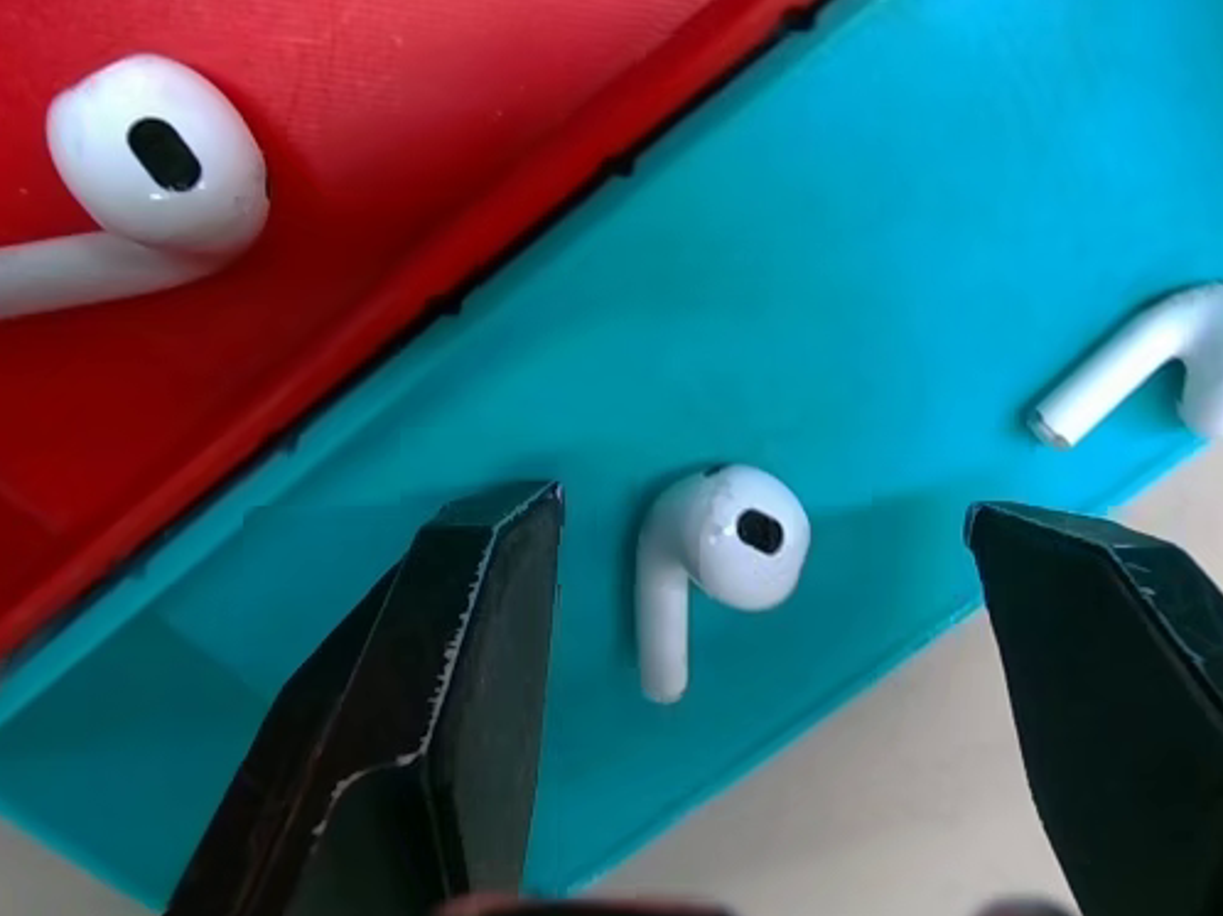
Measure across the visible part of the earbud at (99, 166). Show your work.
Real span ≈ 1.8 cm
Endpoints: (83, 81), (125, 295)
Span in pixels = √((125 - 83)² + (295 - 81)²) = 218 px
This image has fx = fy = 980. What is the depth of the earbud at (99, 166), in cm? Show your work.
Distance from the camera = focal length × real span / span in pixels = 980 × 1.8 / 218 = 8.1 cm
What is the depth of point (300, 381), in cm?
7.2
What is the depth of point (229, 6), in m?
0.079
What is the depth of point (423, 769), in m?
0.060
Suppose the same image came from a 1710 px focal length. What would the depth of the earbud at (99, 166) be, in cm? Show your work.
Distance from the camera = focal length × real span / span in pixels = 1710 × 1.8 / 218 = 14.1 cm
